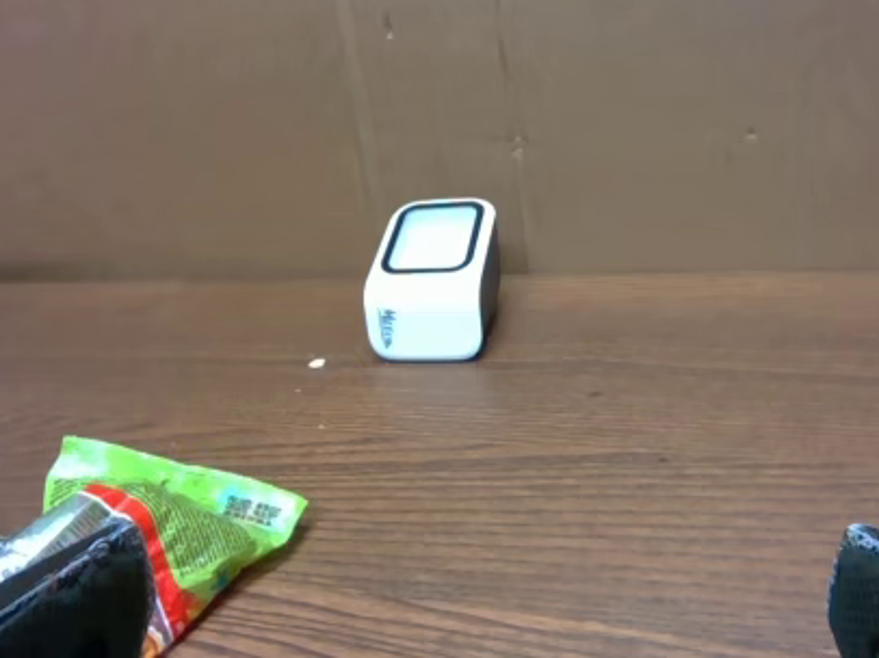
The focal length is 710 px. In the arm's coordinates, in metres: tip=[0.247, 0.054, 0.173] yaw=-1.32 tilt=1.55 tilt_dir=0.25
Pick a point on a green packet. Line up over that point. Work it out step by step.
Green packet: pixel (213, 516)
Going straight down, the gripper lands: below the picture
Offset right in the picture ~ -0.162 m
Offset up in the picture ~ 0.203 m
Picture right, in the arm's axes = (cos(yaw), sin(yaw)) = (cos(-1.32), sin(-1.32)) = (0.248, -0.969)
Picture up, in the arm's axes = (-sin(yaw), cos(yaw)) = (0.969, 0.248)
Move = offset right * picture right + offset up * picture up = -0.162 * (0.248, -0.969) + 0.203 * (0.969, 0.248) = (0.157, 0.207) m
New position = tip + move = (0.247, 0.054) + (0.157, 0.207) = (0.404, 0.261) m
Length of the move = sqrt(0.157**2 + 0.207**2) = 0.260 m
Lined up to begin with (within 0.02 m)? 0.260 >= 0.02, so no
